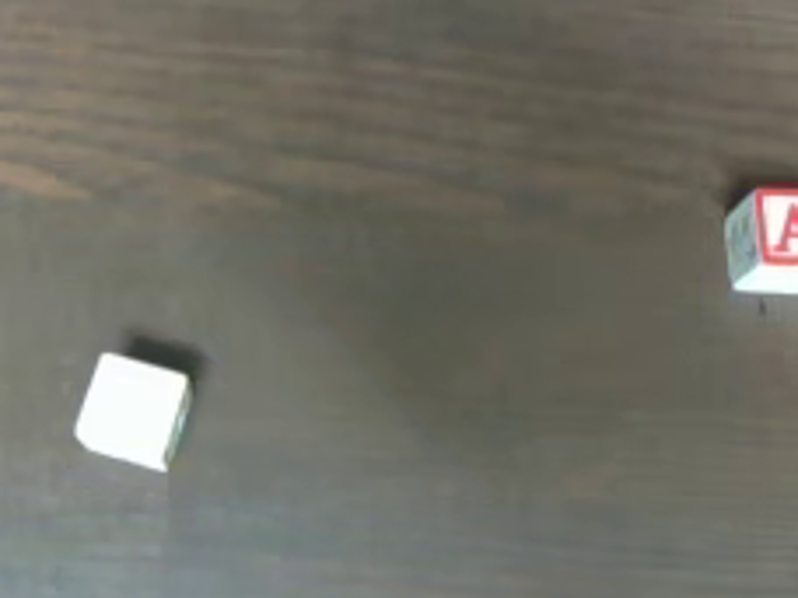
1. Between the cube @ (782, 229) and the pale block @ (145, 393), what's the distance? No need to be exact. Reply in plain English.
The direct distance between the cube @ (782, 229) and the pale block @ (145, 393) works out to 23 centimeters.
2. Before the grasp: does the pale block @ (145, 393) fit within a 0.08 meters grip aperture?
yes
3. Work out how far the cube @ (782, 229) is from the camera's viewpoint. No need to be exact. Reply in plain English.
The cube @ (782, 229) sits 41 centimeters from the camera.
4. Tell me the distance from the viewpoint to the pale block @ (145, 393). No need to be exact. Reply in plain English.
The pale block @ (145, 393) has a depth from the camera of 38 centimeters.
